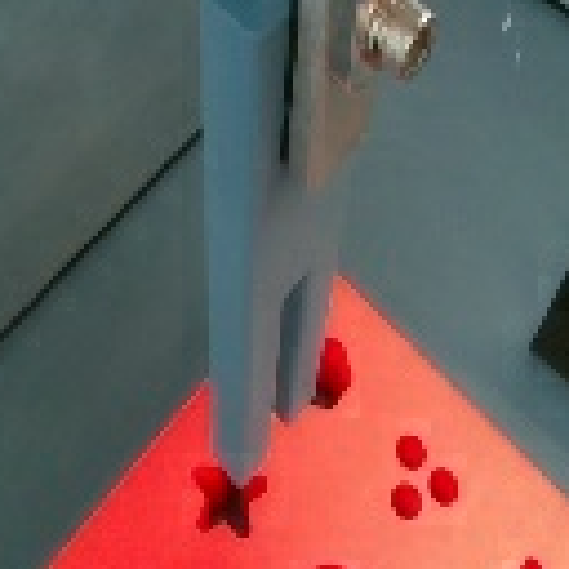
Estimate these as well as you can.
pixel (268, 282) distance from viewpoint: 17.0 centimeters
distance camera to the red board located at (437, 566): 33.9 centimeters
nearer item, pixel (64, 402) vs pixel (220, 51): Pixel (220, 51)
pixel (117, 117) ↔ pixel (442, 322) distance: 23.8 centimeters
pixel (246, 202)/pixel (117, 117) farther from lens: Pixel (117, 117)
depth of pixel (442, 322): 45.4 centimeters
